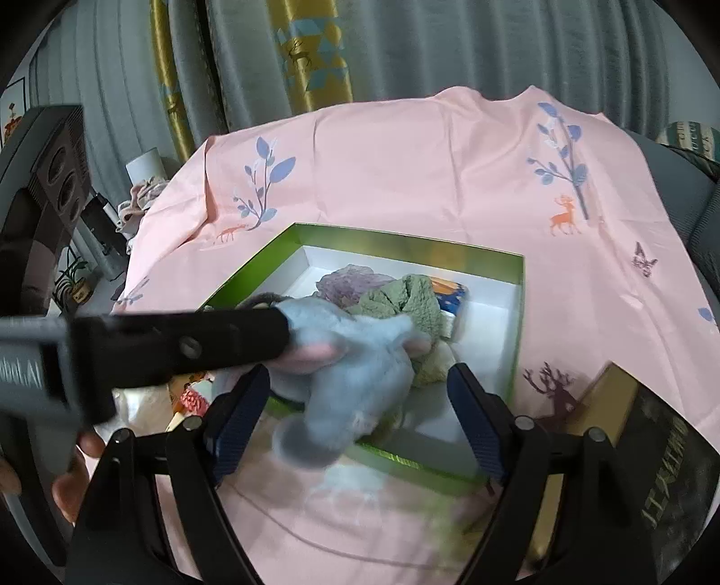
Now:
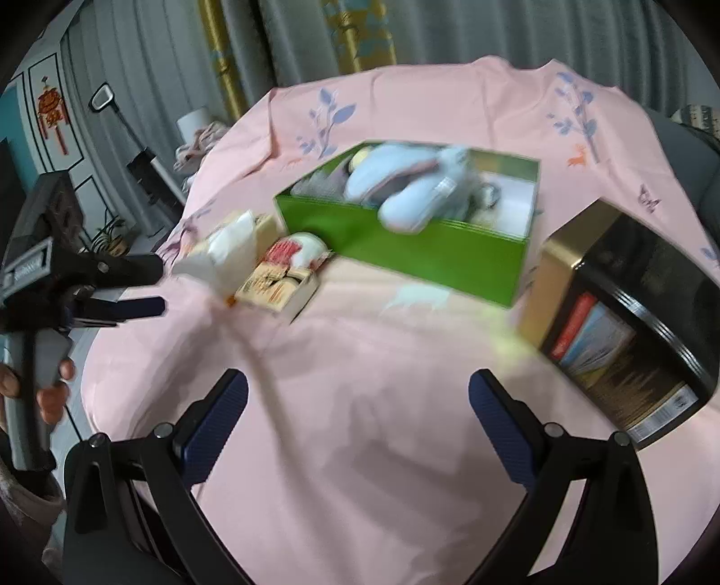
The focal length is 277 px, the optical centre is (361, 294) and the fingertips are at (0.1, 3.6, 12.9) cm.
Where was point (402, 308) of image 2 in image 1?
[329, 496]
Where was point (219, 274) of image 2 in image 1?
[134, 428]
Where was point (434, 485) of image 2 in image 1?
out of view
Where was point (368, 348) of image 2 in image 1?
[294, 542]
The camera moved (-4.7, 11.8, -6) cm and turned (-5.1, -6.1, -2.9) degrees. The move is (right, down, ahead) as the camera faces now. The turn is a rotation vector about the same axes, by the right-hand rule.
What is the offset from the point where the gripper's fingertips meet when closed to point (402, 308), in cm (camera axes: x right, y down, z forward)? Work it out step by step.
Same point in image 1: (329, 496)
Lens distortion: too large to triangulate
Estimated depth ≈ 23.3 cm
Right of the camera = (x - centre x) * depth / focal length = (402 - 361) * 23.3 / 277 = 3.4 cm
Down from the camera = (y - centre y) * depth / focal length = (308 - 294) * 23.3 / 277 = 1.2 cm
Offset = (right, down, depth) - fingertips = (3.4, 1.2, 23.3) - (0.1, 3.6, 12.9) = (3.3, -2.4, 10.4) cm
Between the fingers? no
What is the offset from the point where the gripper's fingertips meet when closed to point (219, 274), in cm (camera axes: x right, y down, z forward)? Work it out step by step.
Same point in image 1: (134, 428)
Lens distortion: too large to triangulate
Estimated depth ≈ 25.3 cm
Right of the camera ≈ -14.3 cm
Down from the camera ≈ -2.0 cm
Offset = (right, down, depth) - fingertips = (-14.3, -2.0, 25.3) - (0.1, 3.6, 12.9) = (-14.4, -5.6, 12.4) cm
Between the fingers? no
